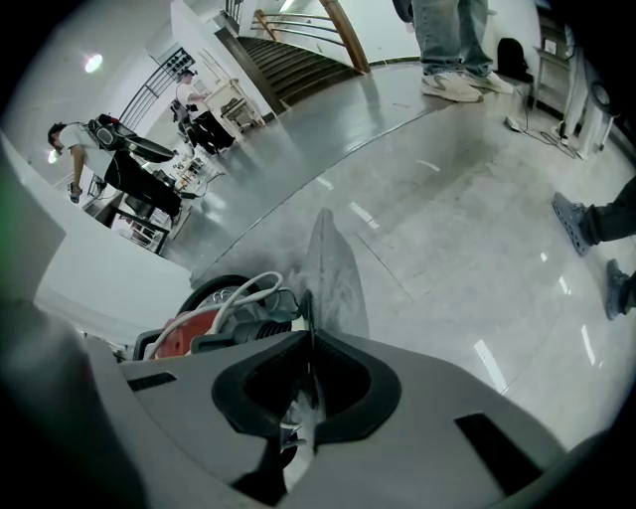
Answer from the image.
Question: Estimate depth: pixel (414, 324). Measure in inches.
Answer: 14.1

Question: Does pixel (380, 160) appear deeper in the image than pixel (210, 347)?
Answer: Yes

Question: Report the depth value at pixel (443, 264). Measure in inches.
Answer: 15.2

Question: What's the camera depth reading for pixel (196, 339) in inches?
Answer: 4.2

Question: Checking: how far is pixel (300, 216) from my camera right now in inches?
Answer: 16.8

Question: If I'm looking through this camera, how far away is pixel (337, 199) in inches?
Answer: 17.0

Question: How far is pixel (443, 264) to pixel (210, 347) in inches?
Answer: 22.5

